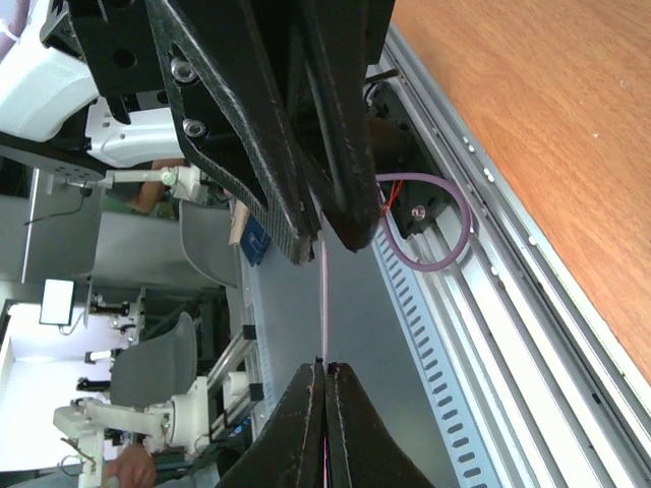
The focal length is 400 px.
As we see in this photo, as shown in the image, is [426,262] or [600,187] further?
[426,262]

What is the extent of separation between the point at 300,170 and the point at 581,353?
0.255 meters

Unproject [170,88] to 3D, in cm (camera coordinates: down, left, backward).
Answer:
(-4.7, 4.7, -12.2)

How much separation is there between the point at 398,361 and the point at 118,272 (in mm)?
3399

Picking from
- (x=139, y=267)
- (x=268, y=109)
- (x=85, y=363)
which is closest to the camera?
(x=268, y=109)

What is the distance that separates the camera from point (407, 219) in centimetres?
40.3

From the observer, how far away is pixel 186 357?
1.554 metres

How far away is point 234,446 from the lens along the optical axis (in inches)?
33.72

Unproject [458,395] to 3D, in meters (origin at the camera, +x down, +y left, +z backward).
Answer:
(0.129, -0.113, -0.331)

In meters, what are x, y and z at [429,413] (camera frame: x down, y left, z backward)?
(0.156, -0.097, -0.359)

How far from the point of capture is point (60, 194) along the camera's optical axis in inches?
29.76

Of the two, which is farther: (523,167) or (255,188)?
(523,167)

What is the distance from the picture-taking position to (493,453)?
0.971ft

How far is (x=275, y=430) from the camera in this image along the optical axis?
6.3 centimetres

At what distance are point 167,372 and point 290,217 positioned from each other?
1.790 meters

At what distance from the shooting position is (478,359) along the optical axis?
0.320 metres

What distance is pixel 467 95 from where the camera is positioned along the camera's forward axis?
37.0cm

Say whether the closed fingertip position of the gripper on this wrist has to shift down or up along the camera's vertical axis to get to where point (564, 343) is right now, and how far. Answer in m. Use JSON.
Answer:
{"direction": "down", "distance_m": 0.035}

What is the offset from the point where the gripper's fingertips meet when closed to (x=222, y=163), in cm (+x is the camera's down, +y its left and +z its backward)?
(-5.8, 3.2, -2.8)

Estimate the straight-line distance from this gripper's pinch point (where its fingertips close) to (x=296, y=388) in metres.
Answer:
0.020

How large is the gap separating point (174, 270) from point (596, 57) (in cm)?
352.1

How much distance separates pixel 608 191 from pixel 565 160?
0.039 meters

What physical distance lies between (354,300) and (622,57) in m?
0.339

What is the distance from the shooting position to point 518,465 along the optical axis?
0.914 feet

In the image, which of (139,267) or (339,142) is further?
(139,267)

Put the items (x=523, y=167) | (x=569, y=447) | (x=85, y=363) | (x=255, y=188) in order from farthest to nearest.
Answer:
1. (x=85, y=363)
2. (x=523, y=167)
3. (x=569, y=447)
4. (x=255, y=188)

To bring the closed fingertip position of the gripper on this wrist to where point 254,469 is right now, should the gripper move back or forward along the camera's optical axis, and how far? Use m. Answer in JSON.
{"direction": "back", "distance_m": 0.042}
